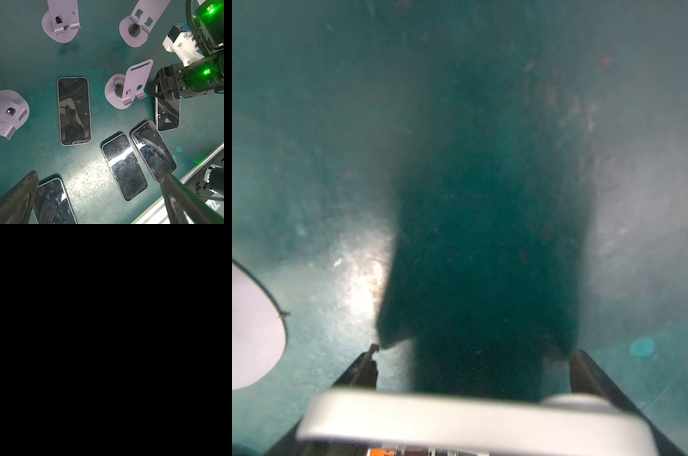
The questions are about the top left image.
Q1. Is the surface at (91, 147) less than 9 inches from the camera? Return a boolean.
A1. False

Q2. Of the surface at (186, 180) and the surface at (204, 90), which lies nearer to the camera? Use a full sentence.
A2. For the surface at (186, 180) versus the surface at (204, 90), closer to the camera is the surface at (204, 90).

Q3. I'd like to know which is nearer the camera: the surface at (139, 199) or the purple stands located at (131, 83). Use a full sentence.
A3. Between the purple stands located at (131, 83) and the surface at (139, 199), the nearer to the camera turns out to be the purple stands located at (131, 83).

Q4. What distance is the surface at (25, 41) from the camera at? Round it. Use a full sentence.
A4. From where the picture was taken, the surface at (25, 41) is about 10 inches away.

Q5. I want to know how far the surface at (79, 111) is from the camera. Round it. Use a full sentence.
A5. The picture puts the surface at (79, 111) at a depth of 11 inches.

Q6. From the camera, how far is the surface at (26, 121)? Round it. Use a full sentence.
A6. From the viewpoint of this photo, the surface at (26, 121) is 10 inches away.

